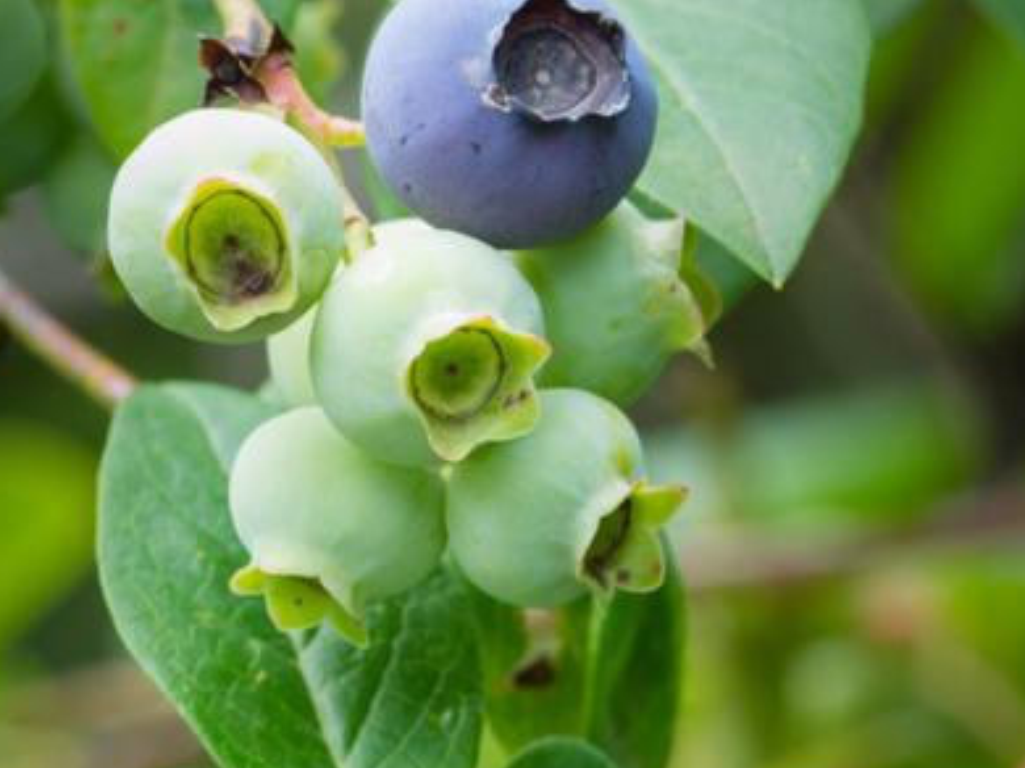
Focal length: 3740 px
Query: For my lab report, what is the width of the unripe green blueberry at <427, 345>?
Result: 1.2 centimetres
